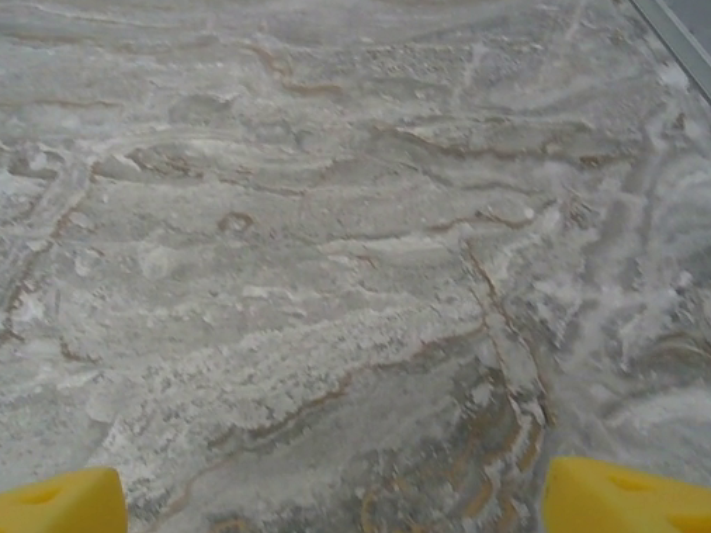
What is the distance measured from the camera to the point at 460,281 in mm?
217

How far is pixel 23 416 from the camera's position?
18.2 cm

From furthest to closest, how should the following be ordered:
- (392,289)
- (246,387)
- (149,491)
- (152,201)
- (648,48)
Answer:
(648,48) > (152,201) > (392,289) > (246,387) > (149,491)

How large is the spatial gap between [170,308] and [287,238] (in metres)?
0.06

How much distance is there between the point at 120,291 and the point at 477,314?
0.14 metres

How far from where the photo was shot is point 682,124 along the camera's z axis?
0.27 meters

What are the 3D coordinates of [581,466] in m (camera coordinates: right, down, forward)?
(0.035, 0.031, 0.085)

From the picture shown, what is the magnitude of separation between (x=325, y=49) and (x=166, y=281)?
16.2cm

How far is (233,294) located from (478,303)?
94 mm

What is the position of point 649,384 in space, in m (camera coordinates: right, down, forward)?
(0.102, 0.041, 0.194)

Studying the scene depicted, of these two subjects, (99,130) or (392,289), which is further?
(99,130)

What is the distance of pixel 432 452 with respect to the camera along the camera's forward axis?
17.9cm

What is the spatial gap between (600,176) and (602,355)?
90mm

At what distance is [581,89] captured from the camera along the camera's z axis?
0.28 metres

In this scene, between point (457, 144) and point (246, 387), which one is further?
point (457, 144)

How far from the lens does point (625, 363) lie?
198 millimetres

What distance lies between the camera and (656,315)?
0.21 meters

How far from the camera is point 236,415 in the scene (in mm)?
185

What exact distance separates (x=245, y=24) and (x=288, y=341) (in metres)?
0.20

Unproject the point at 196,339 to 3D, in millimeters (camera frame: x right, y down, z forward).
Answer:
(-59, 27, 200)

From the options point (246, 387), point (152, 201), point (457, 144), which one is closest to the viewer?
point (246, 387)

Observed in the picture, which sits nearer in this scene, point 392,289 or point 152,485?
point 152,485

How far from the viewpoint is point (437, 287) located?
21.5cm
